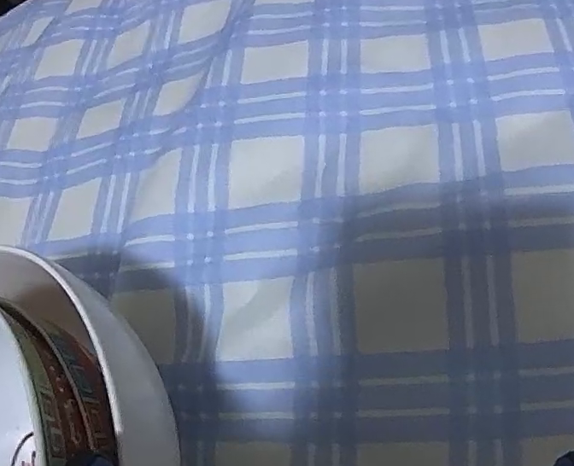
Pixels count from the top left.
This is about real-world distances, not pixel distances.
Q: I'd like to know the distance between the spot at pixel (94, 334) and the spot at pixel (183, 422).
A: 0.060 meters
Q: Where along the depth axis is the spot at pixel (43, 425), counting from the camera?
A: 0.113 meters
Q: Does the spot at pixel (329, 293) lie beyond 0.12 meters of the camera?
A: yes
